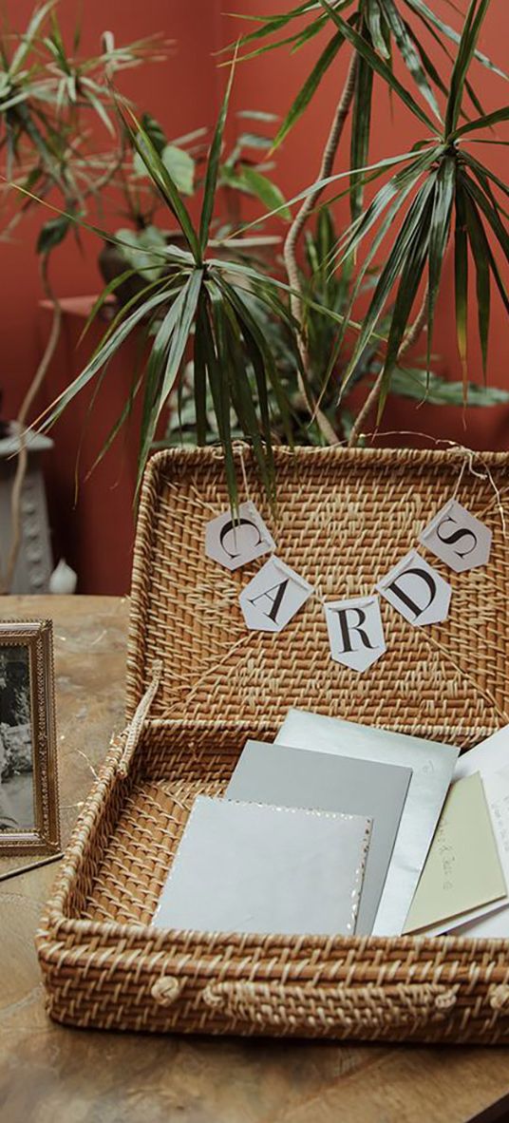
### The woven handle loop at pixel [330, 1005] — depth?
91.6 centimetres

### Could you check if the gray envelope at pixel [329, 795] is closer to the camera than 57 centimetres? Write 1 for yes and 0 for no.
0

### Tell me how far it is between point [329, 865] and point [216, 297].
38.7 centimetres

